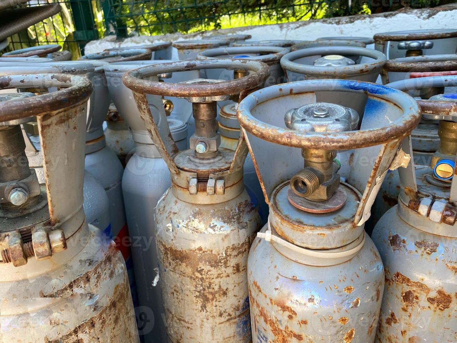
Query: What is the depth value of the hex nut at pixel (16, 249)?
A. 29.9 in
B. 14.7 in
Result: B.
Query: From the camera, how far is the spot at (66, 182)?
A. 15.4 in
B. 9.0 in
Result: A.
Query: How far away from the viewer does the spot at (304, 211) sit?
A. 16.7 in
B. 35.8 in
Result: A.
Query: Which is nearer to us in this shot, the spot at (256, 282) or the spot at (2, 109)?
A. the spot at (2, 109)
B. the spot at (256, 282)
Result: A.
Query: What's the spatial distance between the spot at (304, 211) and the hex nut at pixel (16, 249)?
A. 22.0 in
B. 7.9 in
C. 15.6 in
D. 11.1 in
Result: B.
